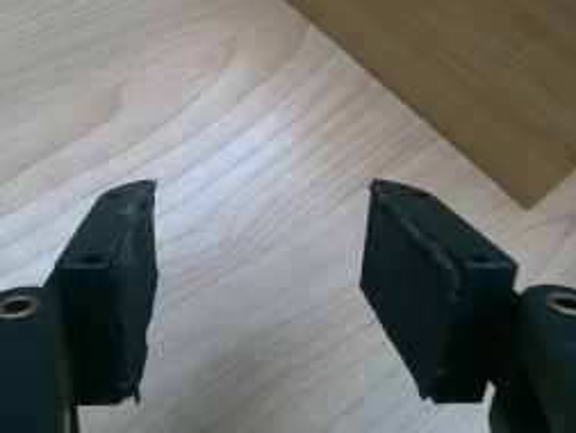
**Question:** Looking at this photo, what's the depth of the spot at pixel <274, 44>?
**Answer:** roughly 20.0 centimeters

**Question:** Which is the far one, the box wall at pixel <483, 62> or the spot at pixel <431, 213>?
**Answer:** the box wall at pixel <483, 62>

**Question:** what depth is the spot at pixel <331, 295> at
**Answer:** roughly 14.8 centimeters

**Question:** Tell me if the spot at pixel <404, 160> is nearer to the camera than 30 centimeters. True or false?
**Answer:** true

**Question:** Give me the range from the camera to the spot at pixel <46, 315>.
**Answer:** roughly 6.7 centimeters

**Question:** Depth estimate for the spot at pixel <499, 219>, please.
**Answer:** roughly 17.4 centimeters

